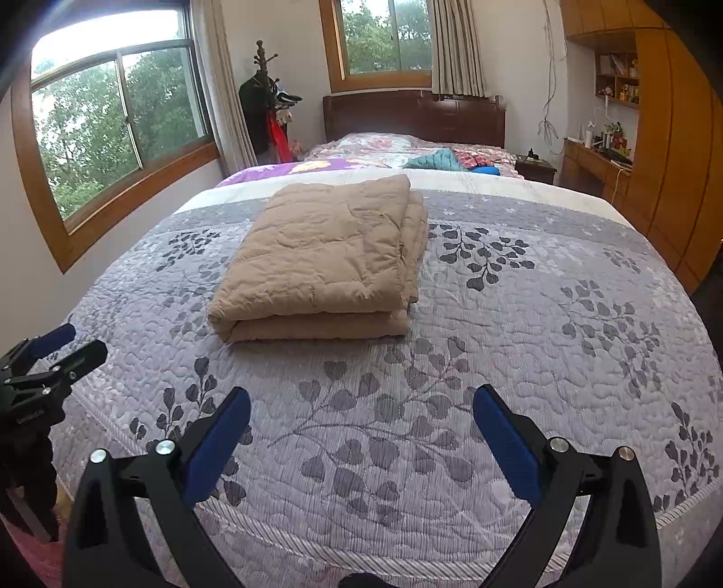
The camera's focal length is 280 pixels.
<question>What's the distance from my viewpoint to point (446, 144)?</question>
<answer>2.113 metres</answer>
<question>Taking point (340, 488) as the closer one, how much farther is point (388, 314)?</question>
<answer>0.086 metres</answer>
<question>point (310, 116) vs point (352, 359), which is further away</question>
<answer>point (310, 116)</answer>
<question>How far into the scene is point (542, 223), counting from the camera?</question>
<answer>0.438 metres</answer>
